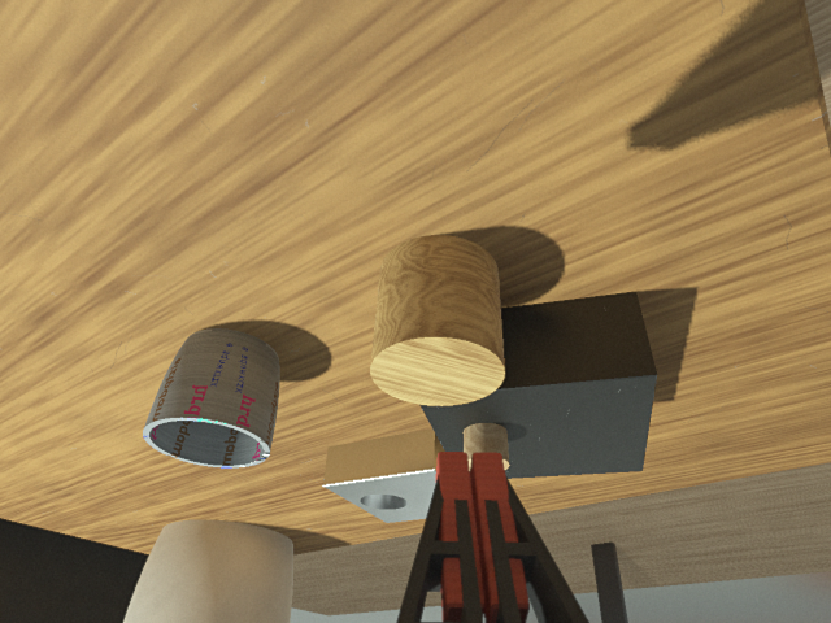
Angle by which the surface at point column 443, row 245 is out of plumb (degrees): 0 deg
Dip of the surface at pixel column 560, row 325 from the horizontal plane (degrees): 90 deg
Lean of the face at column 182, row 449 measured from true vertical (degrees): 1 deg
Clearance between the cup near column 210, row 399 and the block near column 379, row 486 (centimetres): 9cm
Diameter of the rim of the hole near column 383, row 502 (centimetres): 3cm
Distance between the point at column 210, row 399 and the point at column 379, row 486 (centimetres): 16cm
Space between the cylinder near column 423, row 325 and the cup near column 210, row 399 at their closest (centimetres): 7cm
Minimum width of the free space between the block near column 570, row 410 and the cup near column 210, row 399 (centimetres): 8cm
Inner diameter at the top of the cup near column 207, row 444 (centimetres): 5cm
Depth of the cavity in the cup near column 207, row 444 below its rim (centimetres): 5cm
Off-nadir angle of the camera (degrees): 53 deg
